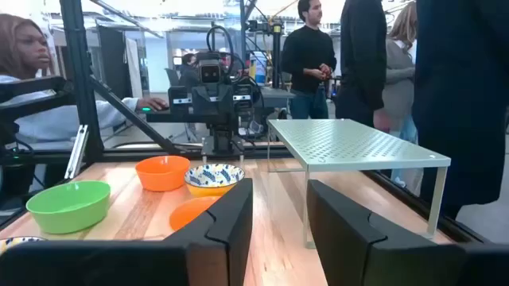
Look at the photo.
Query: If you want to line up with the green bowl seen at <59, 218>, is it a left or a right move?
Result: Left.
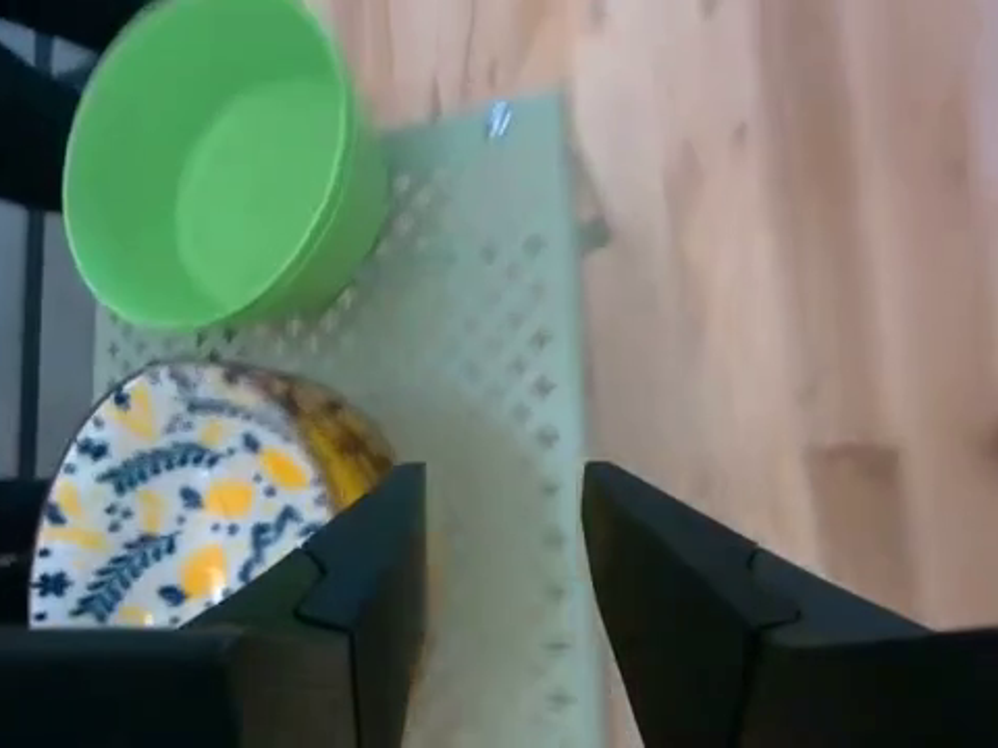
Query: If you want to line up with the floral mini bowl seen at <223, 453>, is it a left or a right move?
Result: Left.
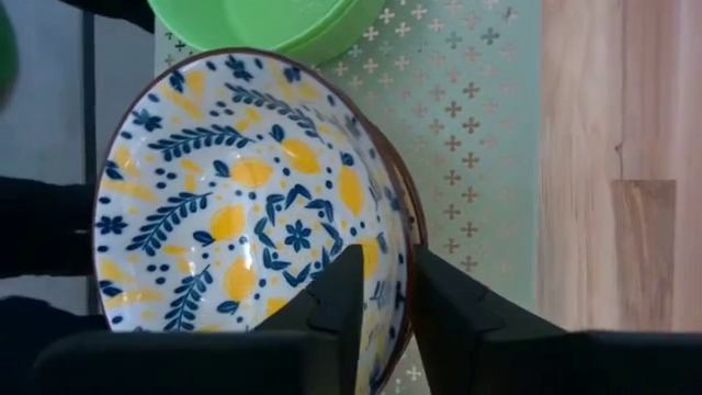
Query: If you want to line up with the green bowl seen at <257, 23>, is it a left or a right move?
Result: Left.
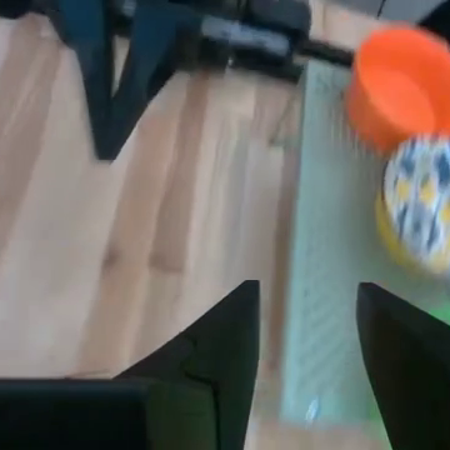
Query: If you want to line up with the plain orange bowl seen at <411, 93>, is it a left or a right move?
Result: Right.
